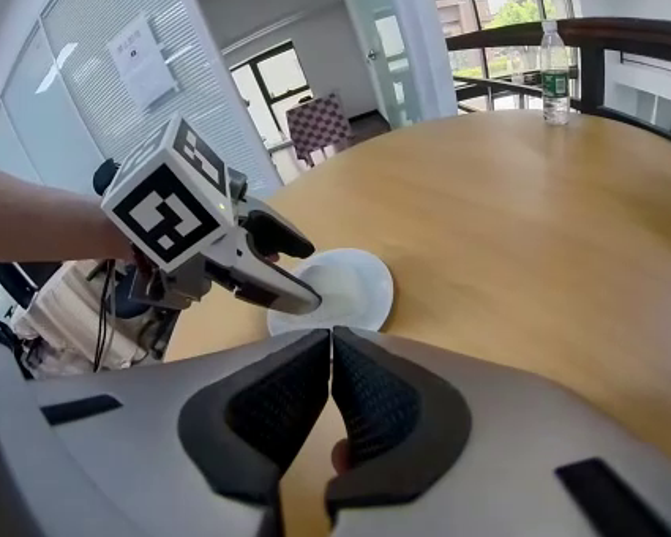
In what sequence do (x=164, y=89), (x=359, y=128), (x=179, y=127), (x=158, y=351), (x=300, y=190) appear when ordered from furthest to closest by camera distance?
(x=359, y=128)
(x=158, y=351)
(x=164, y=89)
(x=300, y=190)
(x=179, y=127)

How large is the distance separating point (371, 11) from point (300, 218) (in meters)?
1.577

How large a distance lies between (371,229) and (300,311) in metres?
0.180

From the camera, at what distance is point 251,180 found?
1.256m

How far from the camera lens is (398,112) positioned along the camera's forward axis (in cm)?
141.1

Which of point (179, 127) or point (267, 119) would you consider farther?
point (267, 119)

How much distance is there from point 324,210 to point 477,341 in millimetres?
332

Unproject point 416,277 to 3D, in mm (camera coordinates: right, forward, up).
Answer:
(90, 265, -12)

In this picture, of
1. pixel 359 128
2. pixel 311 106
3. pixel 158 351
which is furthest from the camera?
pixel 359 128

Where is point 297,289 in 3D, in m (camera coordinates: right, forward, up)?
(-0.032, 0.208, -0.019)

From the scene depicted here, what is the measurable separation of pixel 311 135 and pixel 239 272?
2738 mm

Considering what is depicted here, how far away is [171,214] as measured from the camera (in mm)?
123

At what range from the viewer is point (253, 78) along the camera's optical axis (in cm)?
306.0

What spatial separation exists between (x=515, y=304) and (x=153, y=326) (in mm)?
2068

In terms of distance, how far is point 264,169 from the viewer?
1.208 m

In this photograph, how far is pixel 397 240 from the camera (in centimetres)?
31.5

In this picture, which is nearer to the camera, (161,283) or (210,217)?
(210,217)

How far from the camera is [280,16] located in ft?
6.998

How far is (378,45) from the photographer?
3.723 feet

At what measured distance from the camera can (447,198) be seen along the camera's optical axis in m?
0.335

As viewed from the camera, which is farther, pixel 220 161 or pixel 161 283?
pixel 161 283

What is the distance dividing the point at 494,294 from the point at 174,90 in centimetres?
151.2

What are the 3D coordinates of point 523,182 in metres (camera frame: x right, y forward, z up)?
(0.290, 0.292, 0.117)
